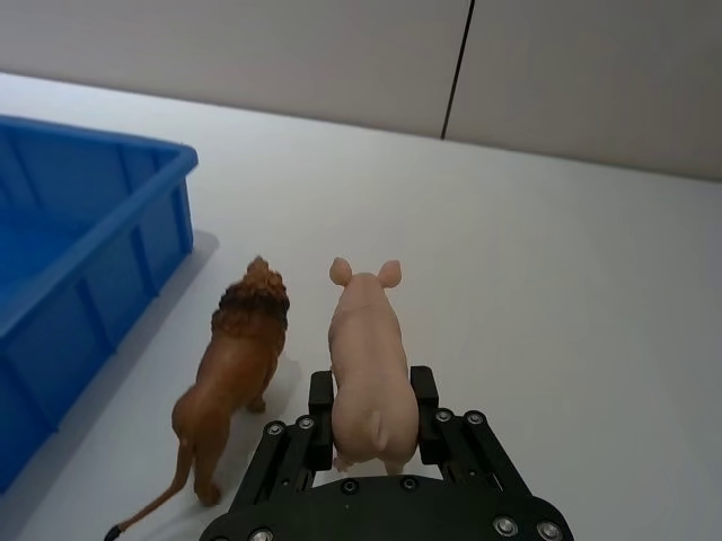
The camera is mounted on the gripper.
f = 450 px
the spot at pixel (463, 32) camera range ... 47.2 cm
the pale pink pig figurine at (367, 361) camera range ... 15.9 cm
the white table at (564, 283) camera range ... 33.4 cm
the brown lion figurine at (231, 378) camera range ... 18.1 cm
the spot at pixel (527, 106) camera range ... 51.0 cm
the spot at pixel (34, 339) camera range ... 17.7 cm
